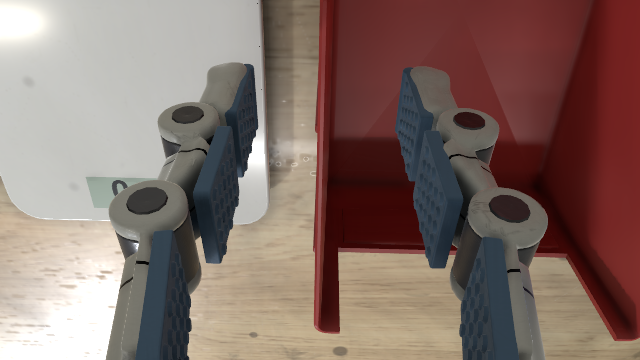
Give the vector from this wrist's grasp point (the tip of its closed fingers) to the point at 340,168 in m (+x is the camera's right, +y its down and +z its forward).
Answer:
(0.011, 0.007, 0.178)

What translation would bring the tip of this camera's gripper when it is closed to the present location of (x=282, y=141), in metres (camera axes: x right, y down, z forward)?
(-0.026, -0.010, 0.173)

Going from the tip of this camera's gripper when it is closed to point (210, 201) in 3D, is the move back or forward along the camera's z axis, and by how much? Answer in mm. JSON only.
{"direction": "back", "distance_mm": 38}

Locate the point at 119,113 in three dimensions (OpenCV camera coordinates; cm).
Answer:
(-11.6, -3.9, 28.4)

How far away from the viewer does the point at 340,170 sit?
318 millimetres

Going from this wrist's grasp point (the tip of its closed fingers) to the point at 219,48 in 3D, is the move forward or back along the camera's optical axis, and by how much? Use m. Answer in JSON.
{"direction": "forward", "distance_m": 0.123}

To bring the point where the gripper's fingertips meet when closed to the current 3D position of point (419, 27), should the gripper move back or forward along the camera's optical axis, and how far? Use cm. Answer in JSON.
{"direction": "forward", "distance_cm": 12.9}

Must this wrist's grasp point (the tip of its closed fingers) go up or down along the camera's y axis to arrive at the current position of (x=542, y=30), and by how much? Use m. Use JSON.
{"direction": "up", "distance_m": 0.067}

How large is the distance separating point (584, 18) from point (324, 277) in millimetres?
197

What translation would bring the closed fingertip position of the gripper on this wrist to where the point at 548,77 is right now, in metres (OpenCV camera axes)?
(0.130, -0.045, 0.144)

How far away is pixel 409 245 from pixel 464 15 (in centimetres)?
12.9

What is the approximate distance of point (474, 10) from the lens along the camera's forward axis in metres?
0.26

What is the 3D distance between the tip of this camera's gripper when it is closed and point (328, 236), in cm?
14.5

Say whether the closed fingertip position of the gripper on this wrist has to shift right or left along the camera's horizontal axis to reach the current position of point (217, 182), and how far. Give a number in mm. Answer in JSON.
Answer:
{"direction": "left", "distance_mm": 24}

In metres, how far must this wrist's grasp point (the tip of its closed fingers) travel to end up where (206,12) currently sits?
0.15

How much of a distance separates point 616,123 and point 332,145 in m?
0.15

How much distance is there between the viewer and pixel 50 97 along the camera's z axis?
279 mm

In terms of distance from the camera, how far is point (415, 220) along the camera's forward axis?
0.29 m

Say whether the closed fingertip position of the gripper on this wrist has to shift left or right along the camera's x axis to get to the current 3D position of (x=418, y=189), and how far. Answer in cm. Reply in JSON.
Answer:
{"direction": "right", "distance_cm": 2.3}

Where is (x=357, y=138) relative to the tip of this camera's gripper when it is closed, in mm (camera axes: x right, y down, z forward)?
(21, -11, 167)
